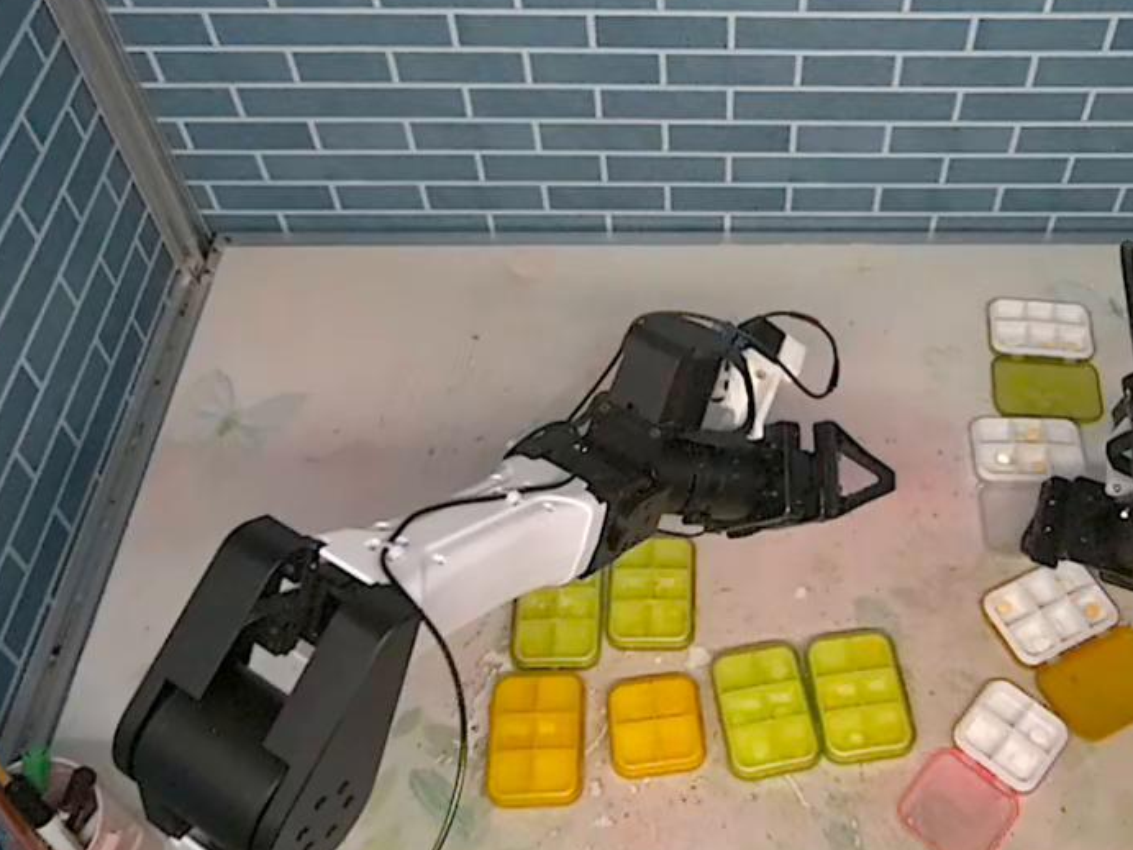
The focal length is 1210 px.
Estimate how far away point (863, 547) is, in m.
1.012
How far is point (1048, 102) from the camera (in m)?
1.136
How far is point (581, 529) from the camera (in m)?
0.661
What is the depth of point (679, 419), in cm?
75.1
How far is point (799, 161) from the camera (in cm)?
119.7
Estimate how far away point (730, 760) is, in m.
0.882
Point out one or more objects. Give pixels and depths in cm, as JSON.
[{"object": "green pillbox", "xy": [771, 719], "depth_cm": 89.8}, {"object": "green pillbox", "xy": [651, 578], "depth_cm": 97.3}, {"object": "small orange pillbox front", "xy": [656, 727], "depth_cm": 90.0}, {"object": "orange pillbox", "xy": [536, 722], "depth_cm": 90.2}, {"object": "green pillbox", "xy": [858, 680], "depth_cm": 92.1}, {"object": "orange pillbox", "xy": [1107, 686], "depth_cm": 93.4}]
